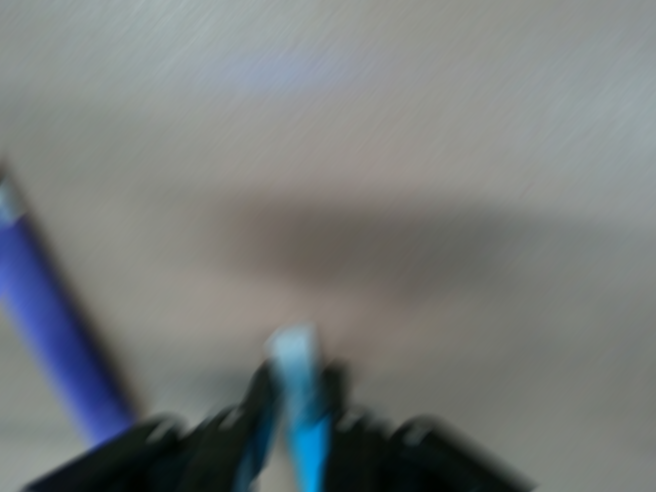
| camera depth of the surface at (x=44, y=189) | 133 millimeters. |
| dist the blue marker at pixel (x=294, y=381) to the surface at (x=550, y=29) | 145 millimeters. |
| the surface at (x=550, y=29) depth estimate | 123 millimeters. |
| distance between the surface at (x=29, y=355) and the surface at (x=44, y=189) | 67 millimeters. |
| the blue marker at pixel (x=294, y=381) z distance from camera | 145 millimeters. |
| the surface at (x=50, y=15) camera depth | 118 millimeters. |
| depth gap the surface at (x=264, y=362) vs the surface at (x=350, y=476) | 67 millimeters. |
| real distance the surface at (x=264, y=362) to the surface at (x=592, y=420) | 142 millimeters. |
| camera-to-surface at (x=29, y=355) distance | 151 millimeters. |
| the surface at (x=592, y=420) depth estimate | 169 millimeters. |
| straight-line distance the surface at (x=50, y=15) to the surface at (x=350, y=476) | 153 millimeters. |
